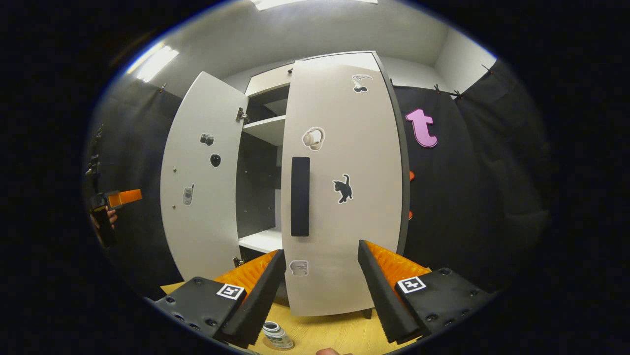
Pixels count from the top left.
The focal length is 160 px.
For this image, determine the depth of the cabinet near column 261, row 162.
Close to 66.7 centimeters.

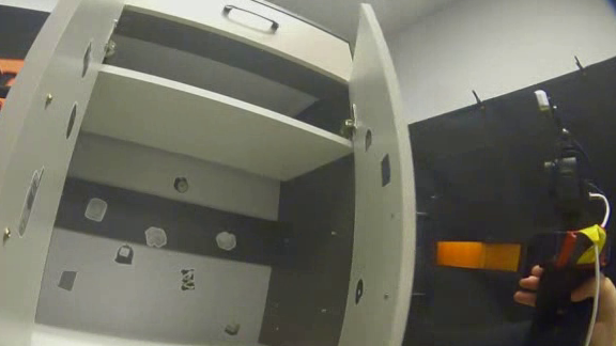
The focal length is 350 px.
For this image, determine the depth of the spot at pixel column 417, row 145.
Close to 133.4 centimeters.

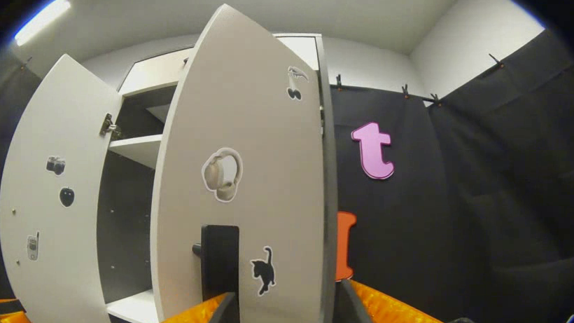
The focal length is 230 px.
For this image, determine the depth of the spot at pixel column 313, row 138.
Close to 37.8 centimeters.

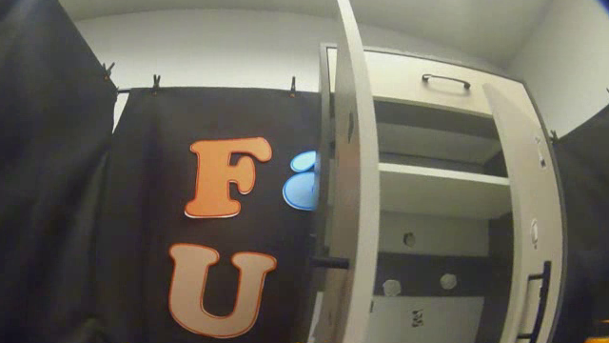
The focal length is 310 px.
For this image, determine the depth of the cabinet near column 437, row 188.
Close to 58.4 centimeters.

